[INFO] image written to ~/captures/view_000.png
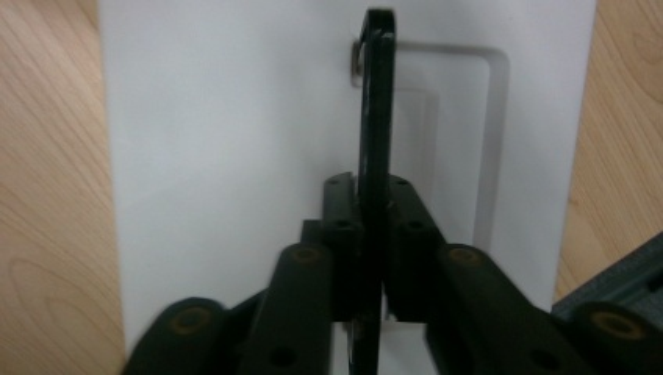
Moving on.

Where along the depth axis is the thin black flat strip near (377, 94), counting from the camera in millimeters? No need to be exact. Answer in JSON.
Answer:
{"result_mm": 80}
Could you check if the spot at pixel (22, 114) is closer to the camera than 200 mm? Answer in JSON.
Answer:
{"result": true}
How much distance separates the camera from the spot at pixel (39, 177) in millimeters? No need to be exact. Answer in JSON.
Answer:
{"result_mm": 138}
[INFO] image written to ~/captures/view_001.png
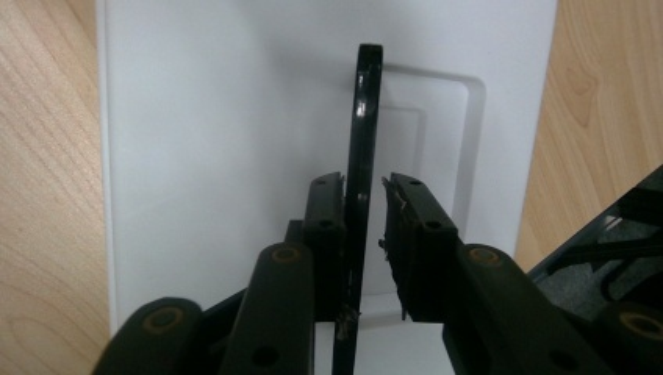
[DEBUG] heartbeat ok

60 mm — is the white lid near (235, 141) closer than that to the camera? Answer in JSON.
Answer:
{"result": false}
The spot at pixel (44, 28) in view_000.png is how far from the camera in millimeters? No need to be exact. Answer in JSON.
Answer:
{"result_mm": 129}
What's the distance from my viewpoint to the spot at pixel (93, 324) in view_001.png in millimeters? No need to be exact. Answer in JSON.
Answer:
{"result_mm": 141}
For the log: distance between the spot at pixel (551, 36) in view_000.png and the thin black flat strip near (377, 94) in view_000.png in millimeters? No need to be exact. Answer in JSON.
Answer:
{"result_mm": 97}
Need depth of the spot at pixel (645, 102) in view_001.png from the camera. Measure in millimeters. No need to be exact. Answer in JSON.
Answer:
{"result_mm": 218}
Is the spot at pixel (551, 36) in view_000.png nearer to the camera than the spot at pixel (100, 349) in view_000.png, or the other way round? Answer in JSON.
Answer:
{"result": "spot at pixel (551, 36) in view_000.png"}
